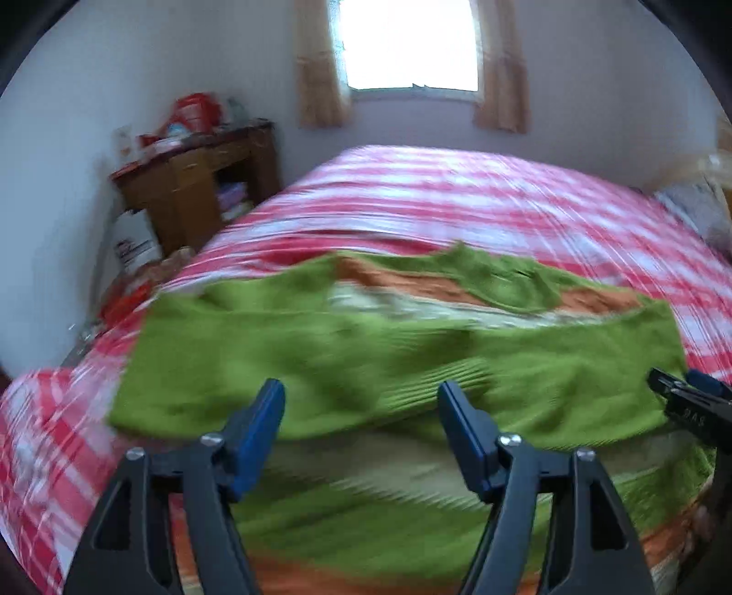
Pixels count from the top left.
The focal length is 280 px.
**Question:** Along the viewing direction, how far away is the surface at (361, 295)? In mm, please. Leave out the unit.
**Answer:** 222

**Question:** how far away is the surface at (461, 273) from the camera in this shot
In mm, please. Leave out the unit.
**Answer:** 244

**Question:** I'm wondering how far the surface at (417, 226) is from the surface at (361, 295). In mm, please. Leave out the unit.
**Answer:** 174

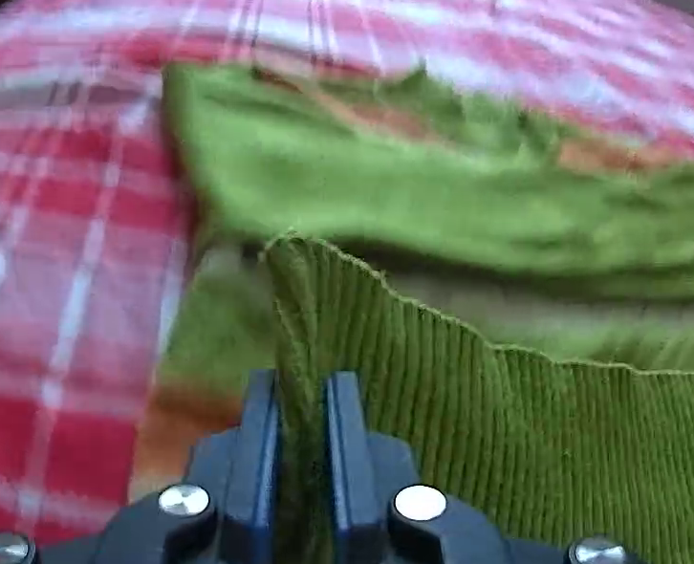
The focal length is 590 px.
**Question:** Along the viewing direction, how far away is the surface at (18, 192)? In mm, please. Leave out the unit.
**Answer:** 220

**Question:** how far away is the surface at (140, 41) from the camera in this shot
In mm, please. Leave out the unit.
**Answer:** 354

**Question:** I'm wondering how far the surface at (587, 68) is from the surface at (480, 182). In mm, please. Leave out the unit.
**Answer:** 375

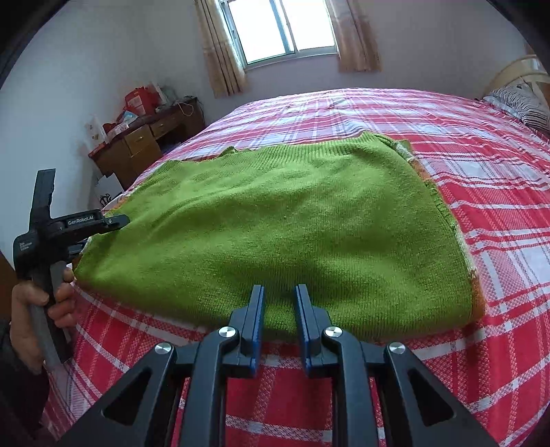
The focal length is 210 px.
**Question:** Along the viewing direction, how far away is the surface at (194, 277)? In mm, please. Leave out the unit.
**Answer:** 131

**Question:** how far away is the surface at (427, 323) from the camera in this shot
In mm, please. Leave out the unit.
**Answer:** 80

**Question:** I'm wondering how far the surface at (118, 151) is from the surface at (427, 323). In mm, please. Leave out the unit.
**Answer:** 1741

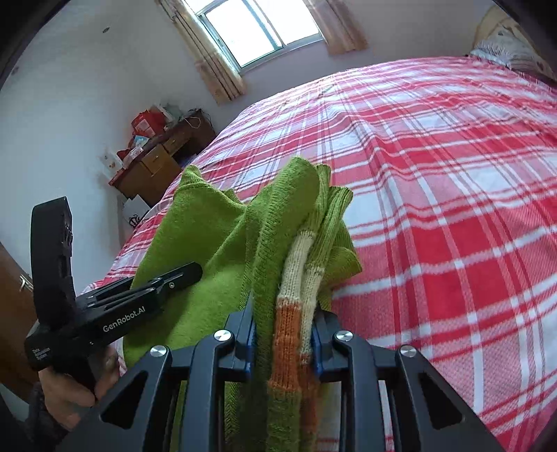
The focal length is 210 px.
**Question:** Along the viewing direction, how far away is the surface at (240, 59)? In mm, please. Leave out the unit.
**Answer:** 1600

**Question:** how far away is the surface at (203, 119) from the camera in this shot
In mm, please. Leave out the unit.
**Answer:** 2016

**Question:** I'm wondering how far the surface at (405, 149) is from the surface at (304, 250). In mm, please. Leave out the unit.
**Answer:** 197

